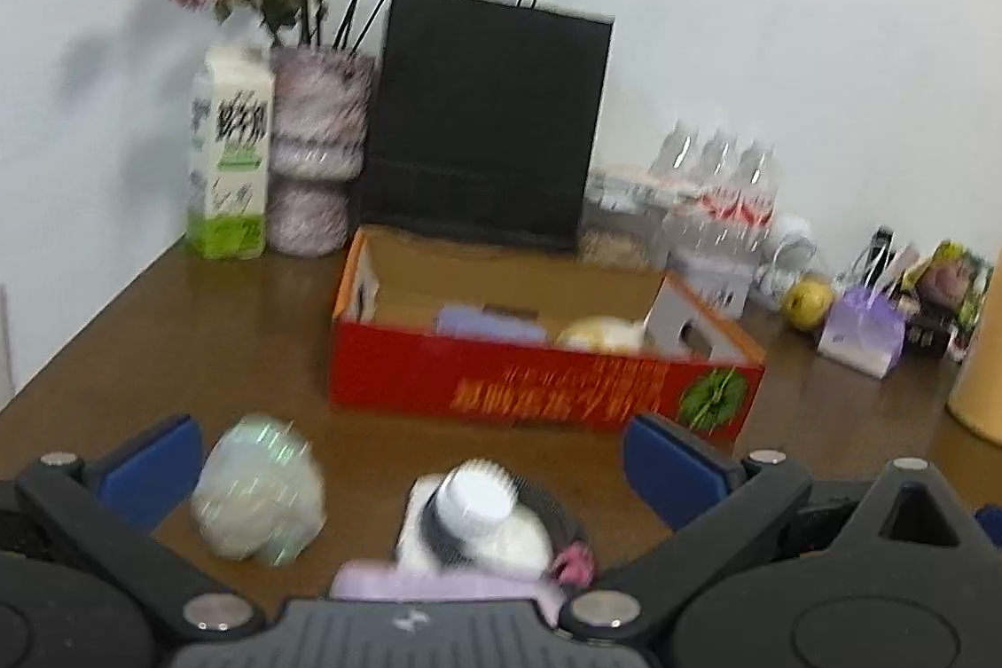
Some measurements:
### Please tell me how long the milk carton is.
~23.8cm

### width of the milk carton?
~8.8cm

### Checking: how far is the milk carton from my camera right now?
~68.2cm

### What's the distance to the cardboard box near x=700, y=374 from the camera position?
~45.4cm

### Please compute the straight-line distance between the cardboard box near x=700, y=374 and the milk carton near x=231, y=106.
~53.0cm

